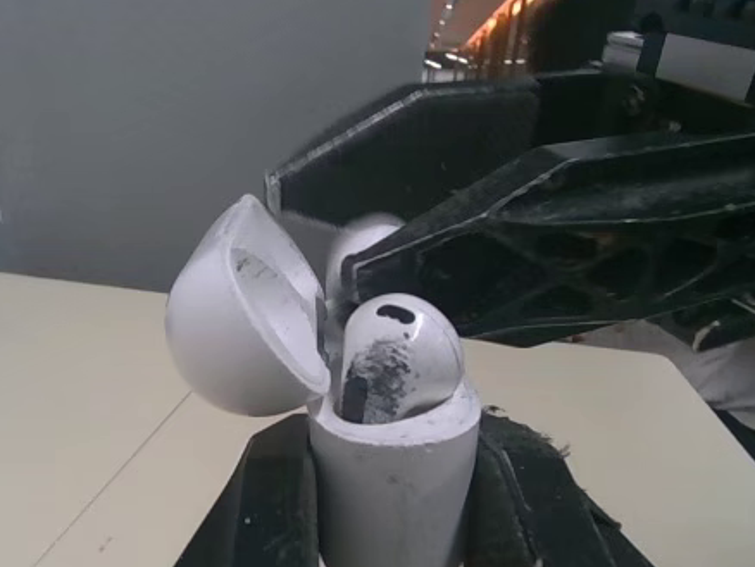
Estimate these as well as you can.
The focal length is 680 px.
Would denying that the earbud at (402, 348) is to the left of the lid be a mistake?
1: yes
2: no
Answer: 2: no
To guide a person at the camera from the lid to the earbud at (402, 348), do I say go right or left?
1: left
2: right
Answer: 2: right
